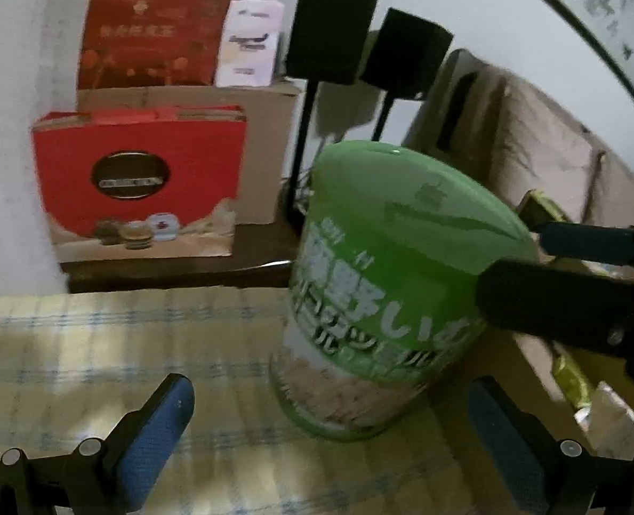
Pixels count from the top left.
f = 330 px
Please estimate how far the surface at (346,212) lies from the surface at (137,91). Use cm.
=> 47.2 centimetres
What depth does the camera see the surface at (137,91) at, in cm?
=> 39.7 centimetres
In this image, which is closer: the surface at (403,344) or the surface at (591,303)?
=> the surface at (591,303)
is the camera less than 90 centimetres away from the surface at (531,218)
(yes/no)
=> yes
How far is the surface at (371,195) to the surface at (403,344), in cm?
=> 5.4 centimetres
